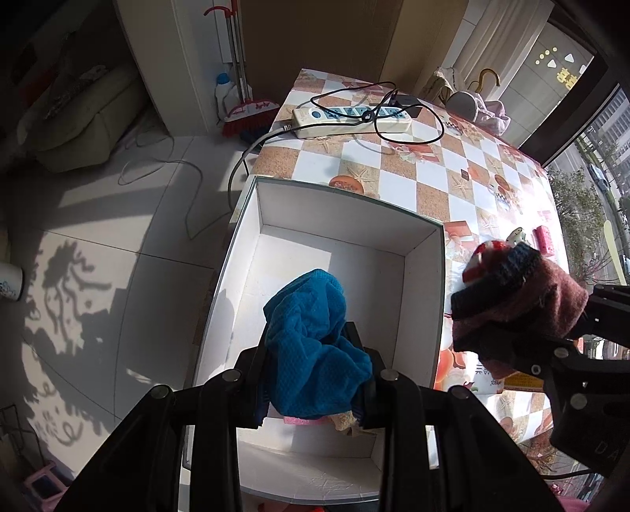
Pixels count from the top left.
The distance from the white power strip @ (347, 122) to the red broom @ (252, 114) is 29.5 inches.
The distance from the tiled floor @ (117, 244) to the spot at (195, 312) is 20.9 inches.
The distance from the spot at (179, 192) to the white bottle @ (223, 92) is 21.3 inches.
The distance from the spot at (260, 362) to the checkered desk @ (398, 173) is 14.6 inches.
